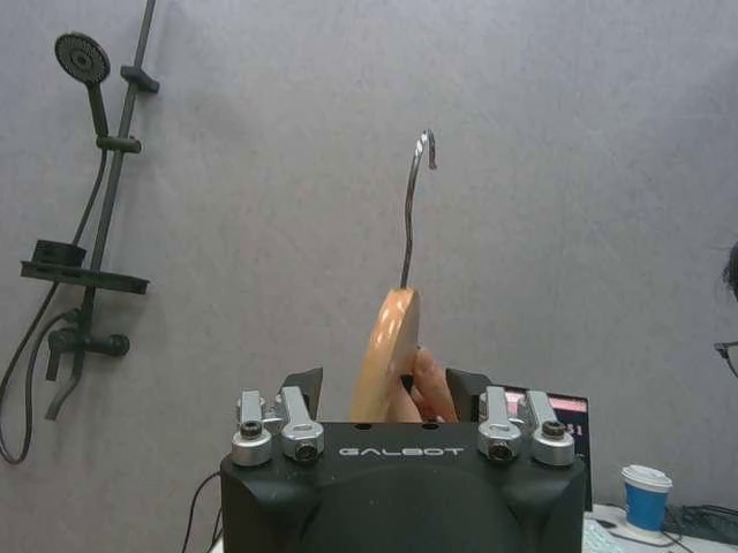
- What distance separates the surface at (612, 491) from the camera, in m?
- It's roughly 1.093 meters from the lens.
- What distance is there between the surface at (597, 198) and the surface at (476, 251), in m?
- About 0.345 meters apart.
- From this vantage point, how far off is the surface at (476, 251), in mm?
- Roughly 1168 millimeters from the viewpoint.
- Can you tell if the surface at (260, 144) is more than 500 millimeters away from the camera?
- Yes
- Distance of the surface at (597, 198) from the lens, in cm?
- Roughly 116.8 centimeters from the viewpoint.
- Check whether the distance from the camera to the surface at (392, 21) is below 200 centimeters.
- Yes
